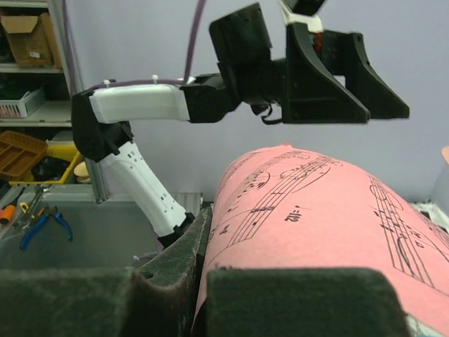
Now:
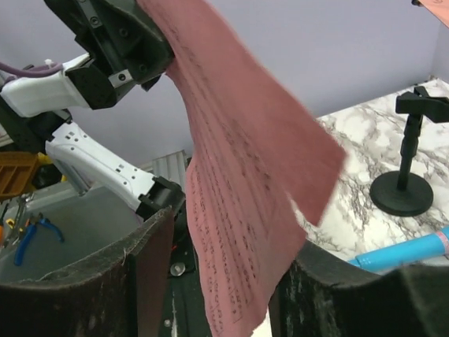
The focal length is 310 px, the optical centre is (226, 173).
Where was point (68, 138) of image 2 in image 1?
[129, 156]
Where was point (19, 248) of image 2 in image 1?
[27, 233]
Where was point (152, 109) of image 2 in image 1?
[190, 150]
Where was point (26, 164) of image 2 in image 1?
[33, 151]
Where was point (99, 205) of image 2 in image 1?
[113, 218]
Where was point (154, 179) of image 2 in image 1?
[186, 213]
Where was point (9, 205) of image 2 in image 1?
[26, 189]
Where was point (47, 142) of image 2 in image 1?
[112, 154]
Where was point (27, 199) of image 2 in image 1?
[44, 189]
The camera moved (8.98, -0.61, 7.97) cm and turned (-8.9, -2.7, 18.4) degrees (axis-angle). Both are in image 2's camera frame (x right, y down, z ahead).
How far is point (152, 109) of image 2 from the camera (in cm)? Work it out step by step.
Match in image 1: (190, 150)
Lens distortion: small
Corrected for the turn = (190, 150) rotated by (8.9, 2.7, -18.4) degrees = (191, 112)
Shift in x = 191 - 152 = 39 px
Pixels from centre = 191 - 226 = -35 px
Depth = (focal length * move right - pixels from centre * move ahead) / shift = (310 * 8.98 - (-35) * 7.97) / 39 = (2783.8 - (-278.95)) / 39 = 3062.75 / 39 = 78.5 cm
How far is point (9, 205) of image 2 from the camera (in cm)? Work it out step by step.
Match in image 1: (26, 189)
Lens distortion: small
Corrected for the turn = (26, 189) rotated by (8.9, 2.7, -18.4) degrees = (55, 200)
Shift in x = 55 - 9 = 46 px
Pixels from centre = 55 - 226 = -171 px
Depth = (focal length * move right - pixels from centre * move ahead) / shift = (310 * 8.98 - (-171) * 7.97) / 46 = (2783.8 - (-1362.87)) / 46 = 4146.67 / 46 = 90.1 cm
